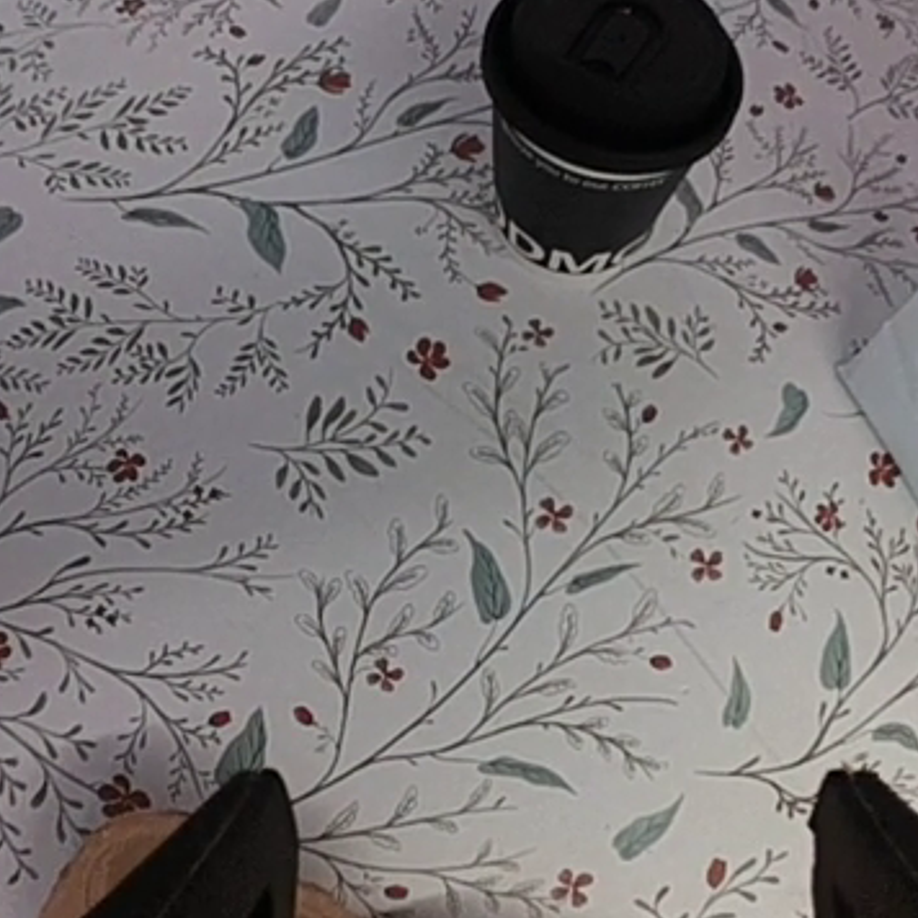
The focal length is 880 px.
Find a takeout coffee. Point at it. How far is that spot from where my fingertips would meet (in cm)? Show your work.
Where the fingertips would meet: at (555, 819), depth ≈ 9.4 cm
Takeout coffee: at (612, 91), depth ≈ 26.2 cm
Forward = object depth - fingertip depth = 26.2 - 9.4 = 16.8 cm
Right of the fingertips ≈ 1.8 cm
Down from the fingertips ≈ -13.9 cm
Straight-line distance = sqrt(forward^2 + right^2 + down^2) = sqrt(16.8^2 + 1.8^2 + (-13.9)^2) = 21.9 cm
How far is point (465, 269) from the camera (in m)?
0.365
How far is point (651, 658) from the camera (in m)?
0.316
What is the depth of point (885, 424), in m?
0.353
